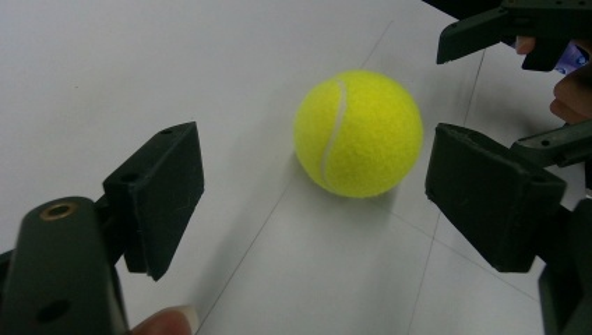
From this vantage point, how far off is the surface at (366,286)? Answer in centimeters.

16.2

Camera-to-ball seen at (358,131) range? Answer in centimeters.

13.4

Depth-wise, the surface at (87,275) or the surface at (338,83): which comes first?

surface at (87,275)

Give the depth of the surface at (561,182) relative to the camera. Answer in centimeters.

6.8

Determine whether the surface at (360,212) or the surface at (362,95) is closer to the camera.

surface at (362,95)

